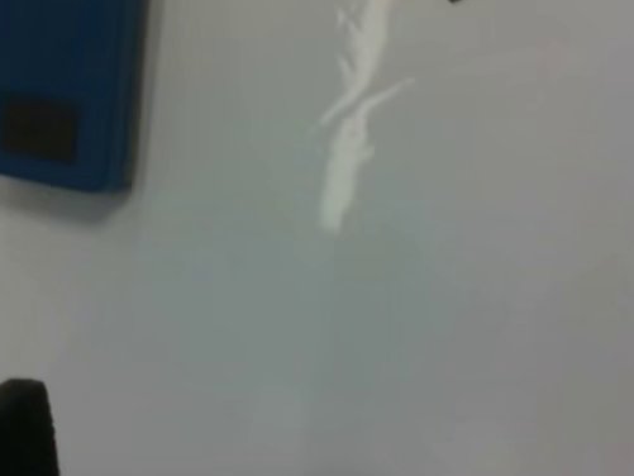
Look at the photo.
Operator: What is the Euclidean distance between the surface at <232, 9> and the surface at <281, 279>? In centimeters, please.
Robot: about 9 centimeters
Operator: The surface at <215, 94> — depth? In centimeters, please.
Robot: about 26 centimeters
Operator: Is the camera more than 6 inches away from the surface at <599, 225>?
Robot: yes
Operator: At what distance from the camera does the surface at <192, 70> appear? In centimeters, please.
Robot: about 26 centimeters
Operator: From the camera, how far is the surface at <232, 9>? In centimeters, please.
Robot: about 26 centimeters
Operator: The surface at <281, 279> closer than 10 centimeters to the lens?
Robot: no
